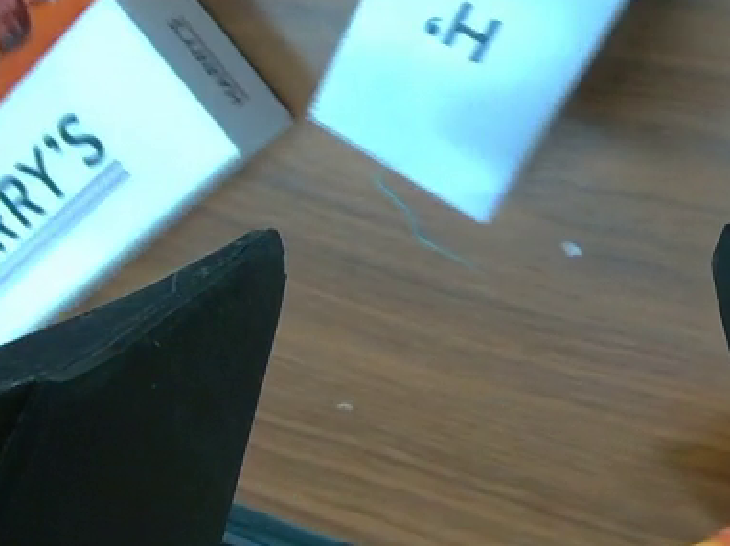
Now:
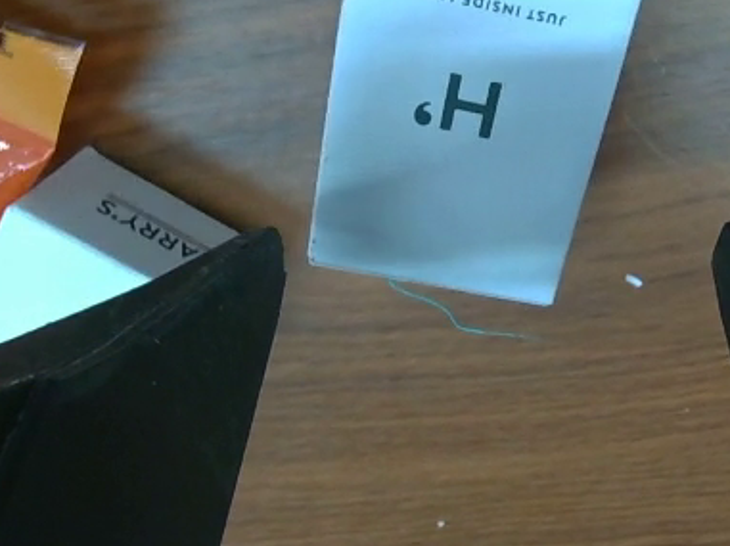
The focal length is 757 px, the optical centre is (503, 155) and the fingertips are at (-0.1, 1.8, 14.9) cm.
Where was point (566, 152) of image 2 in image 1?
[532, 95]
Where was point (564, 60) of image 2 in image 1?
[554, 19]
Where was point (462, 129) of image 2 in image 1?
[460, 49]
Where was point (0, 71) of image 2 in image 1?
out of view
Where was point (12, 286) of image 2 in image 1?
[85, 57]
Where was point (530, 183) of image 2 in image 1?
[497, 112]
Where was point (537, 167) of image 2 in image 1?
[506, 101]
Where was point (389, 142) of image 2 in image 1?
[400, 42]
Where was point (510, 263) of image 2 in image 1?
[462, 176]
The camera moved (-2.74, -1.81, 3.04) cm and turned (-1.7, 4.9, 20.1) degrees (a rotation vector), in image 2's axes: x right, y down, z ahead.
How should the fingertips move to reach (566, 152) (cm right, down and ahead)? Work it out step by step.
Match in image 1: (532, 95)
Lens distortion: small
Without the rotation = (532, 95) rotated by (1.7, -4.9, -20.1) degrees = (442, 78)
Parallax in x = 442 − 566 = -124 px
Pixels from centre = 442 − 503 = -61 px
Depth = (focal length × move right − pixels from centre × move ahead) ÷ parallax = (757 × (-2.74) − (-61) × 3.04) ÷ (-124) = (-2074.18 − (-185.44)) ÷ (-124) = -1888.74 ÷ (-124) = 15.2 cm
Right of the camera = (x − centre x) × depth ÷ focal length = (566 − 503) × 15.2 ÷ 757 = 1.3 cm
Down from the camera = (y − centre y) × depth ÷ focal length = (152 − 155) × 15.2 ÷ 757 = -0.1 cm
Offset = (right, down, depth) − fingertips = (1.3, -0.1, 15.2) − (-0.1, 1.8, 14.9) = (1.4, -1.9, 0.3) cm
Between the fingers? no
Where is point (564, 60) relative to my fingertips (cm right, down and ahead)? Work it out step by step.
Match in image 1: (554, 19)
Lens distortion: small
Without the rotation = (554, 19) rotated by (1.7, -4.9, -20.1) degrees = (437, -2)
Parallax in x = 437 − 564 = -127 px
Pixels from centre = 437 − 503 = -66 px
Depth = (focal length × move right − pixels from centre × move ahead) ÷ parallax = (757 × (-2.74) − (-66) × 3.04) ÷ (-127) = (-2074.18 − (-200.64)) ÷ (-127) = -1873.54 ÷ (-127) = 14.8 cm
Right of the camera = (x − centre x) × depth ÷ focal length = (564 − 503) × 14.8 ÷ 757 = 1.2 cm
Down from the camera = (y − centre y) × depth ÷ focal length = (60 − 155) × 14.8 ÷ 757 = -1.9 cm
Offset = (right, down, depth) − fingertips = (1.2, -1.9, 14.8) − (-0.1, 1.8, 14.9) = (1.3, -3.7, -0.1) cm
Between the fingers? no
